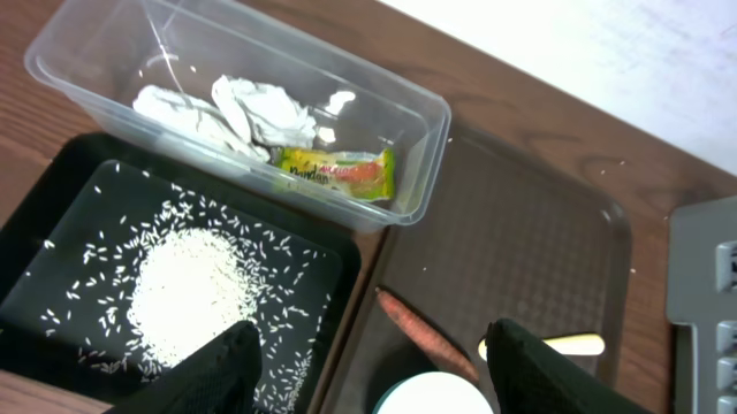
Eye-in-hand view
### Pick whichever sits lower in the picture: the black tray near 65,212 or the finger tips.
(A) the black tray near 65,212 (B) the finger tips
B

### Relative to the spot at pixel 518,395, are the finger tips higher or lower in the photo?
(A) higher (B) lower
A

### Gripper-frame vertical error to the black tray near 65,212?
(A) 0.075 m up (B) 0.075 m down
B

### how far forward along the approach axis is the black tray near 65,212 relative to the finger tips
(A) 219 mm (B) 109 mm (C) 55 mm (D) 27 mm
A

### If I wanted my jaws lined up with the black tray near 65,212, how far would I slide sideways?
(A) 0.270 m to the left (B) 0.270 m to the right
A

